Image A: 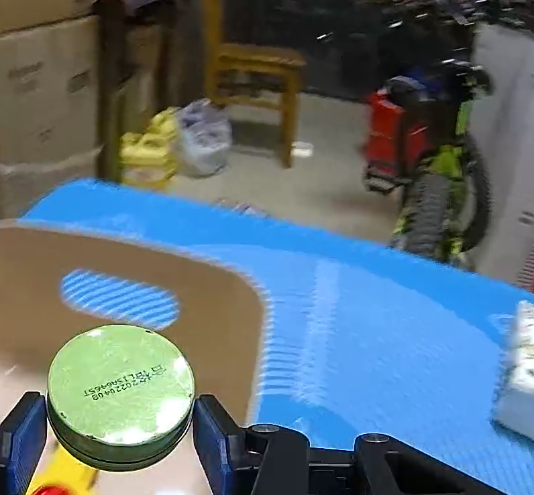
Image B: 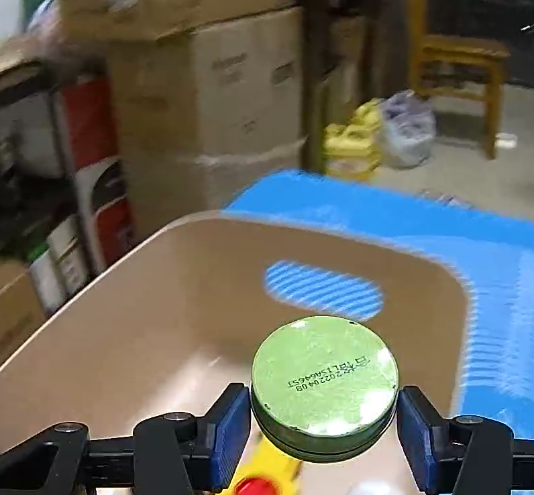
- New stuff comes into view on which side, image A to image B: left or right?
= left
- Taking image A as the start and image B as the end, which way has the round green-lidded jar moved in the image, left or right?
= right
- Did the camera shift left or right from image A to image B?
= left
